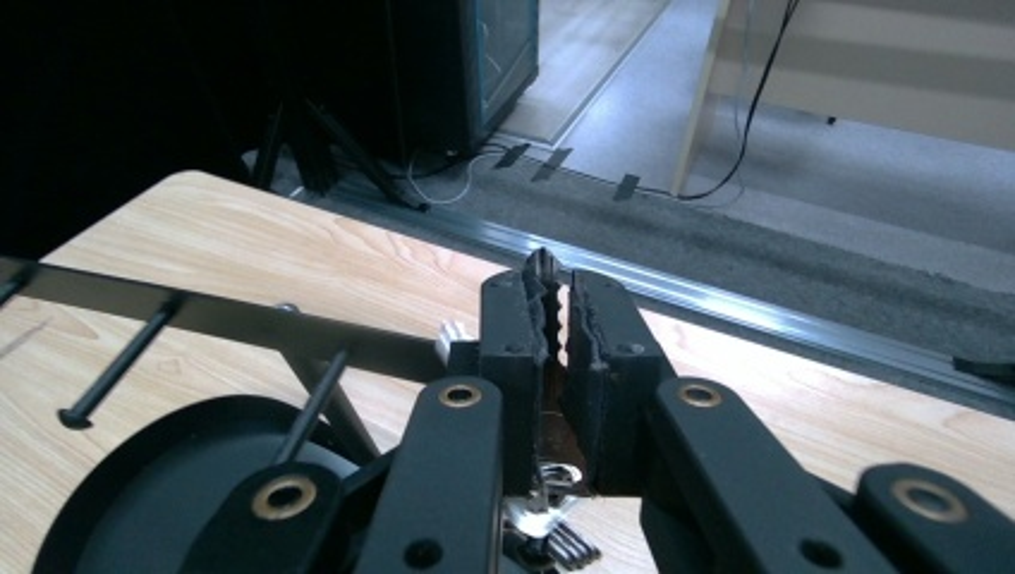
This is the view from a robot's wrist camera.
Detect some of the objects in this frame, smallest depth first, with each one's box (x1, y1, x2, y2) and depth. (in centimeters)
- black round pan: [34, 395, 354, 574]; 30.7 cm
- black computer case: [285, 0, 539, 165]; 152.6 cm

